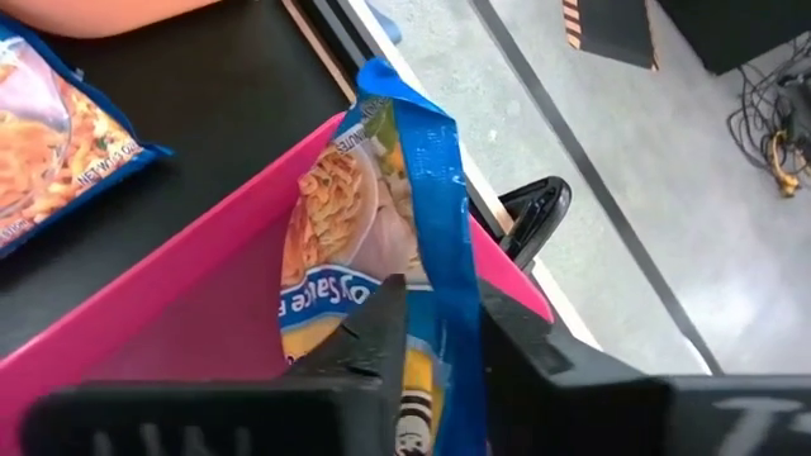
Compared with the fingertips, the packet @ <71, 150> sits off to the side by 13.3 centimeters left.
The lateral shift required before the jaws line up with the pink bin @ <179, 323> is 10.5 centimeters left.
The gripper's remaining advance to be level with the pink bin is 5.1 centimeters.
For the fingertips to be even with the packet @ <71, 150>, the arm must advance 5.5 centimeters.
